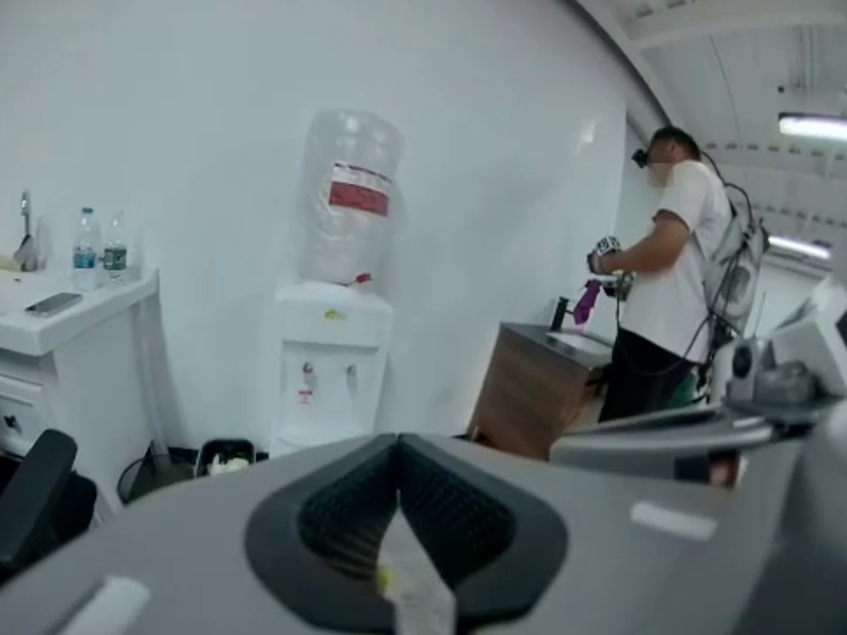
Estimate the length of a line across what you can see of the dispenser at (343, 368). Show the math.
Real size ≈ 26.8 cm
Edge pixels: (279, 367), (384, 370)
Size in the image = sqrt((384 - 279)^2 + (370 - 367)^2) = 105 px
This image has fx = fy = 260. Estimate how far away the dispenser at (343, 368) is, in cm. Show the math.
Distance = focal length * real size / size in the image = 260 * 26.8 / 105 = 66.4 cm
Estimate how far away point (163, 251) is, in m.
0.64
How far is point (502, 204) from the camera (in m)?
1.01
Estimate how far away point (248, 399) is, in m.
0.84
